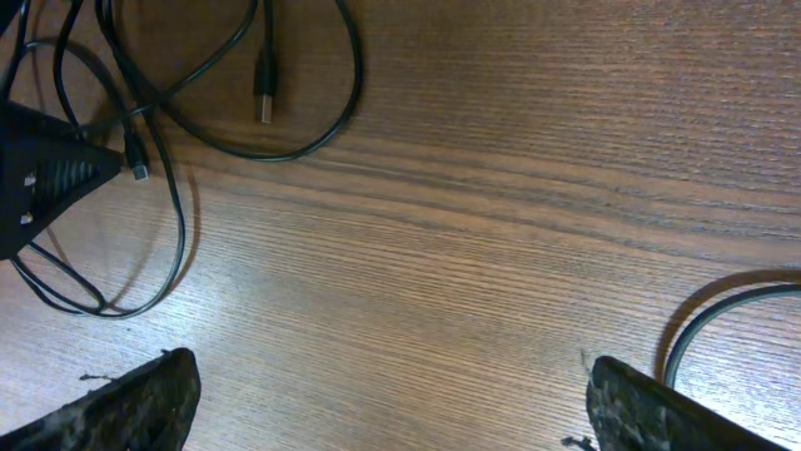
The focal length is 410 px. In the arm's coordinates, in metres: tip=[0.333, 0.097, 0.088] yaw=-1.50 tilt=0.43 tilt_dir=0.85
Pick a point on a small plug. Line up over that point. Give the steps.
Small plug: at (265, 83)
Where the gripper would land: (462, 274)
Gap right in the image ≈ -0.098 m
Gap up in the image ≈ 0.090 m
Image right, in the arm's axes = (cos(yaw), sin(yaw)) = (cos(-1.50), sin(-1.50)) = (0.071, -0.997)
Image up, in the arm's axes = (-sin(yaw), cos(yaw)) = (0.997, 0.071)
Move = gap right × image right + gap up × image up = -0.098 × (0.071, -0.997) + 0.090 × (0.997, 0.071) = (0.083, 0.104) m
Target = tip + move = (0.333, 0.097) + (0.083, 0.104) = (0.416, 0.201) m
Distance to move = √(0.083² + 0.104²) = 0.133 m
Lined up to begin with (within 0.02 m)? 0.133 ≥ 0.02, so no
